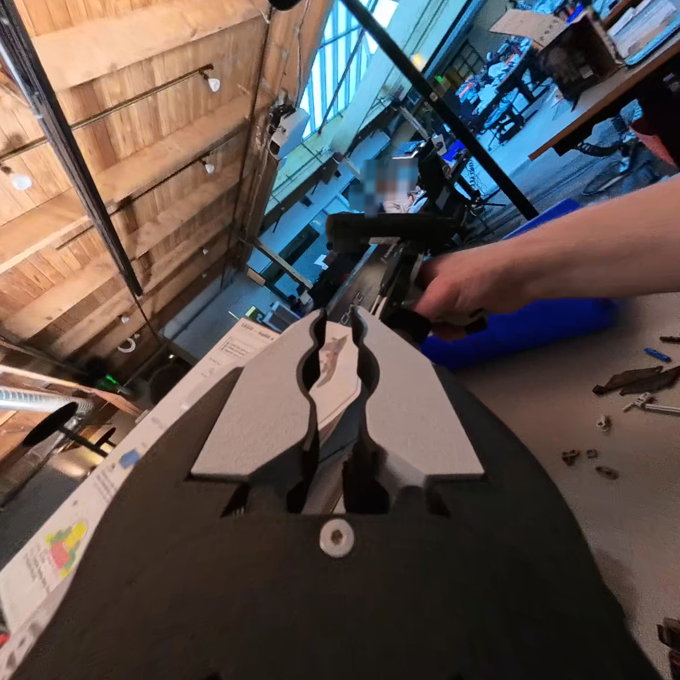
Input: Is point (469, 451) more than 0.03 m from where the picture was taken?
Output: Yes.
Input: please estimate depth for point (28, 295)
Answer in metres.
Output: 3.33 m.
Input: Is point (4, 349) out past 2 m from the camera?
Output: Yes.
Input: am i right that point (436, 504) is further from camera than point (255, 109)
Output: No.
